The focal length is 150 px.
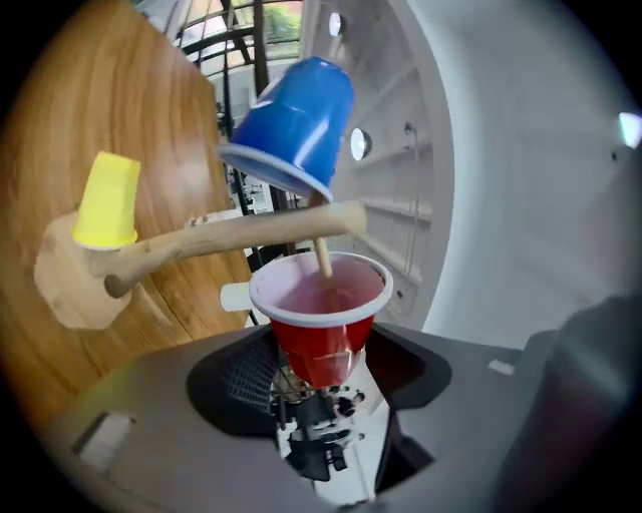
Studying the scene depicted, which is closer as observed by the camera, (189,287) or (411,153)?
(189,287)

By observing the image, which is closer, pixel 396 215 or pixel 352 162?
pixel 396 215

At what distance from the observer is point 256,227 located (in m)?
0.078

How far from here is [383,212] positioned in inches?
165.65

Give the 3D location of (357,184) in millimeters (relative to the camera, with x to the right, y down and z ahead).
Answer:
(1263, -2501, 5243)

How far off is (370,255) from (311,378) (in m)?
5.494

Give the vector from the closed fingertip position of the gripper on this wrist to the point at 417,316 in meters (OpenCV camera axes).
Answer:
(1.023, 0.646, 1.316)

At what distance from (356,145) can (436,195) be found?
1706mm

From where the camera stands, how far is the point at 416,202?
274.7 cm

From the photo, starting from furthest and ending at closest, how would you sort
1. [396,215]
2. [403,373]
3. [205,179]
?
[396,215] → [205,179] → [403,373]

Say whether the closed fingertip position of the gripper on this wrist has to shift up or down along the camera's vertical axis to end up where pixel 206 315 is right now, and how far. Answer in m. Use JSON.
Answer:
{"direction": "down", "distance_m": 0.113}

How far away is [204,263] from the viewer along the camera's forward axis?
359mm

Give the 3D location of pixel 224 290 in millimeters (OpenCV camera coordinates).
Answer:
(-312, 119, 419)

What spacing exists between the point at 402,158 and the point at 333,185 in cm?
287.8

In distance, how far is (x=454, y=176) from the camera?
77.8 centimetres

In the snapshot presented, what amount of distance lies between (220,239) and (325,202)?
0.064 m

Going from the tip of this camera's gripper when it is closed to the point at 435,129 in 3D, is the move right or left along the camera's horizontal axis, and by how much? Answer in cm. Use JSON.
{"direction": "right", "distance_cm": 81.5}

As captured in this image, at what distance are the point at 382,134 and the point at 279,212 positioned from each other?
4.466 m

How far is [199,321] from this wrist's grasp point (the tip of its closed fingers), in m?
0.381

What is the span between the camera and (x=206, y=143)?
37.2 cm

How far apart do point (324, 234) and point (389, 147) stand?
415.5 cm

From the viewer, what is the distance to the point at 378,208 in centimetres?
441.5

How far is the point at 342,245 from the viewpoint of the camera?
641.7 centimetres

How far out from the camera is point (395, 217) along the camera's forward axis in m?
3.719

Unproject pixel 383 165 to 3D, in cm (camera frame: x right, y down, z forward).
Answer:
(161.5, -232.7, 357.8)

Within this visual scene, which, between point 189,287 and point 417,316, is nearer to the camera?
point 189,287

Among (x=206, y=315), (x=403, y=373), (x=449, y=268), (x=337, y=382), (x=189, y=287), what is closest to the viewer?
(x=403, y=373)
